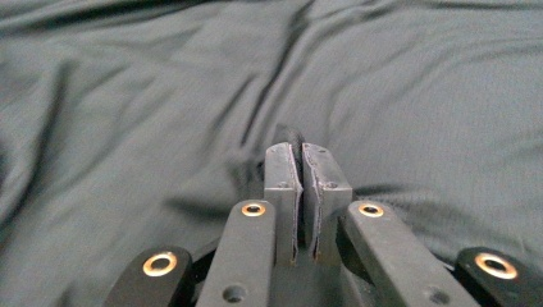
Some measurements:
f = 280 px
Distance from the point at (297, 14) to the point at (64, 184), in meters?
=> Around 0.170 meters
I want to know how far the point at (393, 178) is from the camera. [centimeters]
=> Around 13.3 centimeters
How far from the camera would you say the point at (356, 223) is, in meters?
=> Around 0.068 meters
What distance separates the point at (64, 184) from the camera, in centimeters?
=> Around 12.6 centimeters
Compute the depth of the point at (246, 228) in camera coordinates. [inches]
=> Around 2.6 inches
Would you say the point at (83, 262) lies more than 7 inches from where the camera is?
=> No
